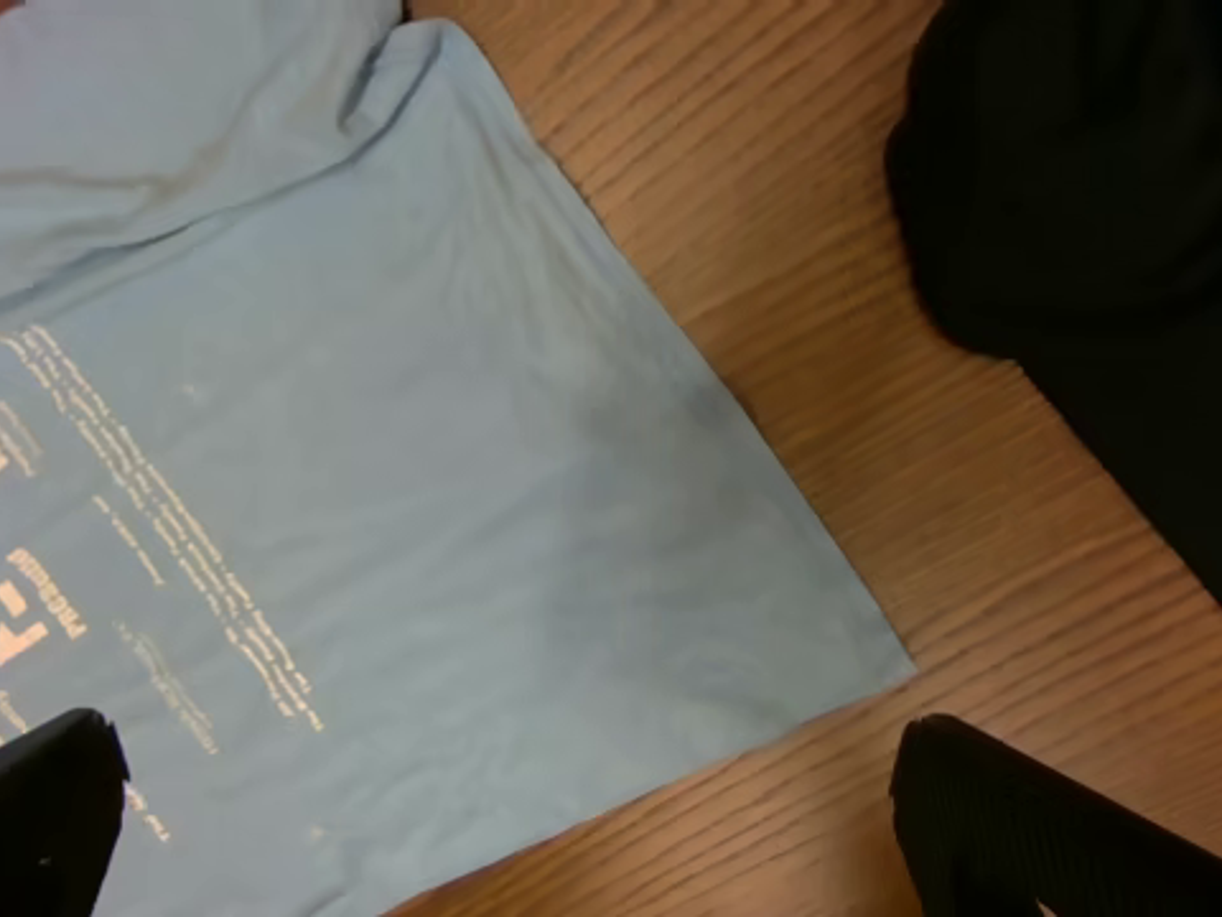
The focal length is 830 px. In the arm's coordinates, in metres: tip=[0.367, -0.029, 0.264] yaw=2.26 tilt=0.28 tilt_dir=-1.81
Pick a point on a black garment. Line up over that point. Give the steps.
Black garment: at (1111, 143)
Going straight down, the gripper lands at: (617, 410)
Gap right in the picture ≈ 0.154 m
Gap up in the picture ≈ 0.097 m
Picture right, in the arm's axes = (cos(yaw), sin(yaw)) = (cos(2.26), sin(2.26)) = (-0.636, 0.772)
Picture up, in the arm's axes = (-sin(yaw), cos(yaw)) = (-0.772, -0.636)
Move = gap right * picture right + gap up * picture up = 0.154 * (-0.636, 0.772) + 0.097 * (-0.772, -0.636) = (-0.173, 0.057) m
New position = tip + move = (0.367, -0.029) + (-0.173, 0.057) = (0.194, 0.028) m
Distance to move = sqrt((-0.173)^2 + 0.057^2) = 0.182 m
Lined up before the move (within 0.02 m)? 0.182 >= 0.02, so no
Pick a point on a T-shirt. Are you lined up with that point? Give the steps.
T-shirt: at (240, 447)
Going straight down, the gripper lands at: (617, 410)
Gap right in the picture ≈ -0.179 m
Gap up in the picture ≈ -0.025 m
Picture right, in the arm's axes = (cos(yaw), sin(yaw)) = (cos(2.26), sin(2.26)) = (-0.636, 0.772)
Picture up, in the arm's axes = (-sin(yaw), cos(yaw)) = (-0.772, -0.636)
Move = gap right * picture right + gap up * picture up = -0.179 * (-0.636, 0.772) + (-0.025) * (-0.772, -0.636) = (0.133, -0.122) m
New position = tip + move = (0.367, -0.029) + (0.133, -0.122) = (0.500, -0.151) m
Distance to move = sqrt(0.133^2 + (-0.122)^2) = 0.180 m
Lined up (within 0.02 m)? 0.180 >= 0.02, so no
